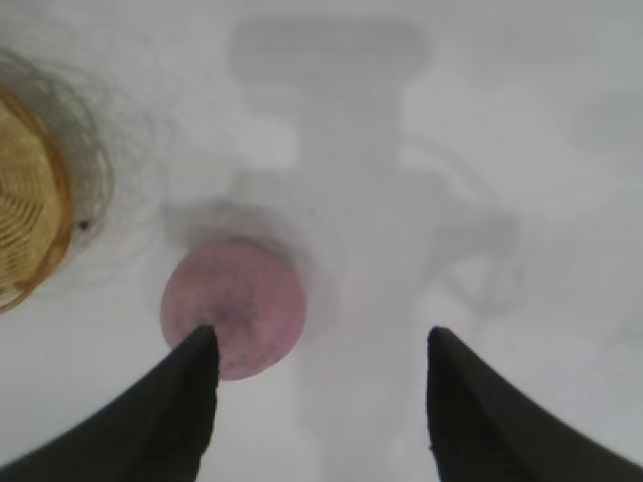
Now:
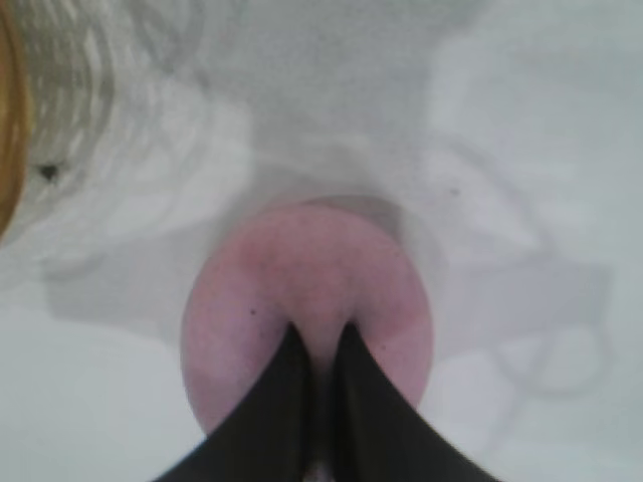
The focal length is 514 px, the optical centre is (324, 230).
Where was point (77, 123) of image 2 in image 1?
[96, 197]
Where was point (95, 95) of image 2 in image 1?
[105, 181]
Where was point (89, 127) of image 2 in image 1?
[103, 198]
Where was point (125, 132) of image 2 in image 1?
[122, 198]
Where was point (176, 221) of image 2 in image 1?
[156, 245]
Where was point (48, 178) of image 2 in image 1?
[84, 229]
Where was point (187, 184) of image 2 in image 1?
[160, 223]
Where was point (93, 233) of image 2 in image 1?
[111, 258]
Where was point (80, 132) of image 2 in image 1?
[98, 202]
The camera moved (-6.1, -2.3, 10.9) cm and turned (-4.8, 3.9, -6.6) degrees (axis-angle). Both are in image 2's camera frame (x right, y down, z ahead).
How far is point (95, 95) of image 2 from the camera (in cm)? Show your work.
Match in image 1: (105, 181)
Lens distortion: small
With the camera's turn undone = (105, 181) rotated by (4.8, -3.9, 6.6) degrees = (69, 107)
Parallax in x = 69 − 95 = -26 px
Pixels from centre = 69 − 324 = -255 px
Depth = (focal length × move right − pixels from centre × move ahead) ÷ parallax = (514 × (-6.1) − (-255) × 10.9) ÷ (-26) = (-3135.4 − (-2779.5)) ÷ (-26) = -355.9 ÷ (-26) = 13.7 cm
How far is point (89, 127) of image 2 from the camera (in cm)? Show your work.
Match in image 1: (103, 198)
Lens distortion: small
With the camera's turn undone = (103, 198) rotated by (4.8, -3.9, 6.6) degrees = (66, 124)
Parallax in x = 66 − 89 = -23 px
Pixels from centre = 66 − 324 = -258 px
Depth = (focal length × move right − pixels from centre × move ahead) ÷ parallax = (514 × (-6.1) − (-258) × 10.9) ÷ (-23) = (-3135.4 − (-2812.2)) ÷ (-23) = -323.2 ÷ (-23) = 14.1 cm
